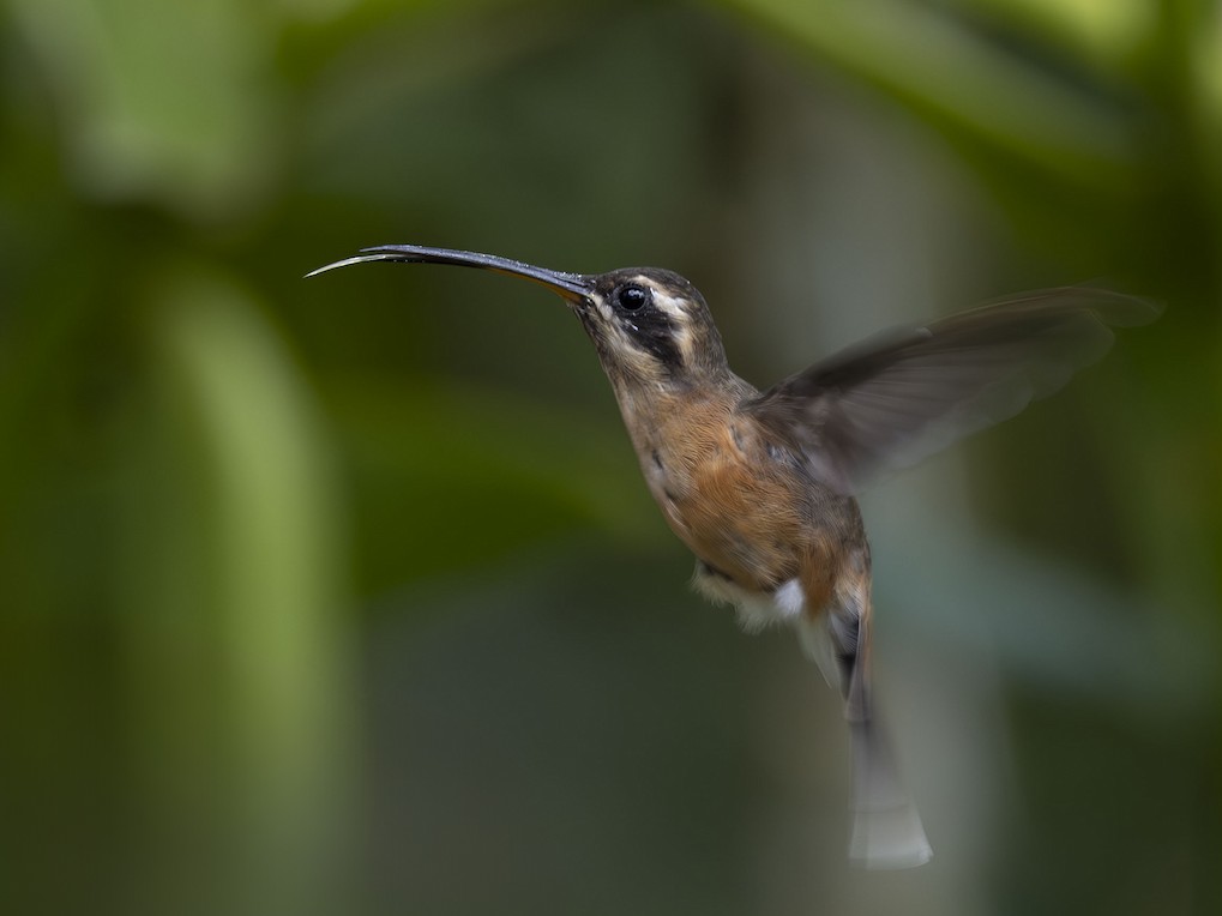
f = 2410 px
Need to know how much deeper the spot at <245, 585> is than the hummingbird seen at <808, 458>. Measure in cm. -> The spot at <245, 585> is farther by 8.3 centimeters.
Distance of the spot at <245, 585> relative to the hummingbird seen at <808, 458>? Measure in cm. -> Around 13.1 centimeters, point to point.
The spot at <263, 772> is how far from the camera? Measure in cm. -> That's 45.0 centimeters.
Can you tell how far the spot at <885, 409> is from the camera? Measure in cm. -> 34.3 centimeters from the camera.
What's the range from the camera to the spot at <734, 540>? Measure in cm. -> Its depth is about 33.9 centimeters.
